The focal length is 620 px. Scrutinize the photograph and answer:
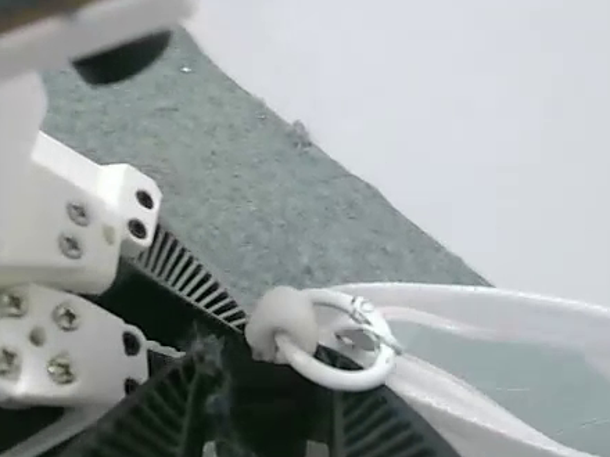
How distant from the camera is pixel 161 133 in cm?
50.8

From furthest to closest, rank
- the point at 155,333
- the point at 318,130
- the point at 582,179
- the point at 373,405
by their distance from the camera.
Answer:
the point at 318,130 → the point at 582,179 → the point at 155,333 → the point at 373,405

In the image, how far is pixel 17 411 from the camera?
0.390ft

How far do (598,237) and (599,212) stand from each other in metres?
0.02

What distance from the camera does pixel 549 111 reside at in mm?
472

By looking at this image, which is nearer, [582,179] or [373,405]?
[373,405]

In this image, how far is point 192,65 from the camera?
0.63m

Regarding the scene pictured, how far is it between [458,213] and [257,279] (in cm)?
20.8

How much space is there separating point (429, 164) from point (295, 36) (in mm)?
191

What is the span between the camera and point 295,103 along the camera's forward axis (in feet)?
2.07

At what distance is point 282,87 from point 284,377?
55.3cm

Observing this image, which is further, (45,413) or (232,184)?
(232,184)

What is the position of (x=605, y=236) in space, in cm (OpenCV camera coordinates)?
(22.3, 0.6, 46.4)

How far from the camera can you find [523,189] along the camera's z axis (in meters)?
0.49

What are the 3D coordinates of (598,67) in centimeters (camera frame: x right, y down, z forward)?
(20.8, -11.5, 44.5)

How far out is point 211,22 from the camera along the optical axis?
69.3 centimetres

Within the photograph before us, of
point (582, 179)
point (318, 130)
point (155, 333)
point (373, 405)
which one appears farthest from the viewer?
point (318, 130)

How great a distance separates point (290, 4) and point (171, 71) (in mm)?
133

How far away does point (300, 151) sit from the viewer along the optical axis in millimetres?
564

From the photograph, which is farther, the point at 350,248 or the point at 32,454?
the point at 350,248

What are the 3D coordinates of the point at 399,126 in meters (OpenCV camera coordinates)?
(0.085, -0.091, 0.557)

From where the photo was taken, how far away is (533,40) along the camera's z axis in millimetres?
469

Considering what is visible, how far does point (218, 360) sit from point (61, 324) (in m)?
0.03
